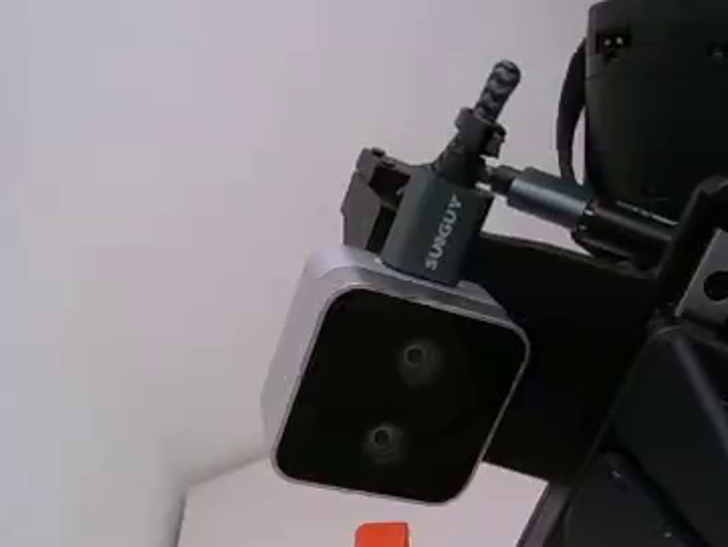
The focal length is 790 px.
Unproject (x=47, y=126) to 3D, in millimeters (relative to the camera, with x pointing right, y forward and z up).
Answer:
(-332, 860, 153)

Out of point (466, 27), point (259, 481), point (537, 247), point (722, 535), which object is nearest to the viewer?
point (722, 535)

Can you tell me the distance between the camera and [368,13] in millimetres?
850

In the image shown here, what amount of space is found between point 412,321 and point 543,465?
0.167 ft

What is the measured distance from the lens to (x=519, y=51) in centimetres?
87.3

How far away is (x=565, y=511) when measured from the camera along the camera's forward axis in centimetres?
14.8

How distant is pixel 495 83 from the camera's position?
0.145m

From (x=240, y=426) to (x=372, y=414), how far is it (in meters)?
0.872

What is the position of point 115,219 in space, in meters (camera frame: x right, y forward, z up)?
(-0.274, 0.896, 0.059)

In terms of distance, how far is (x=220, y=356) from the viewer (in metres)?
0.957

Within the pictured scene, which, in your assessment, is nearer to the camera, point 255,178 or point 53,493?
point 53,493

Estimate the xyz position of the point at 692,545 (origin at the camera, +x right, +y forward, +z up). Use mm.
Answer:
(50, 114, -41)

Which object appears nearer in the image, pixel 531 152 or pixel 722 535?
pixel 722 535

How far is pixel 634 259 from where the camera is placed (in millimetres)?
185

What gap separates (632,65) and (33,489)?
644 millimetres

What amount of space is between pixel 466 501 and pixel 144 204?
47.5cm

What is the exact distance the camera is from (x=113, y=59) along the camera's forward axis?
845mm

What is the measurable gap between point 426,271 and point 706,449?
0.059 metres

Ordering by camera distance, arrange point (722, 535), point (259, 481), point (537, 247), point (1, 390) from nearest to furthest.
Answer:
point (722, 535) < point (537, 247) < point (1, 390) < point (259, 481)

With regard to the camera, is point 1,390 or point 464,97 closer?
point 1,390

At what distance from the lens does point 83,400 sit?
33.42 inches

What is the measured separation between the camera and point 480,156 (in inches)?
5.74

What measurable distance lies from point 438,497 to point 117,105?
0.788 m
